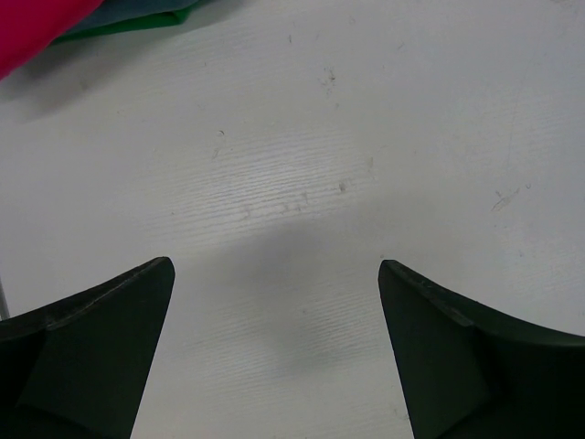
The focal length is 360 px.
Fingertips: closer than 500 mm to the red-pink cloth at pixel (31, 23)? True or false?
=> true
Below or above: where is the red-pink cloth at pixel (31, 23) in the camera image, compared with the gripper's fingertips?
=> above
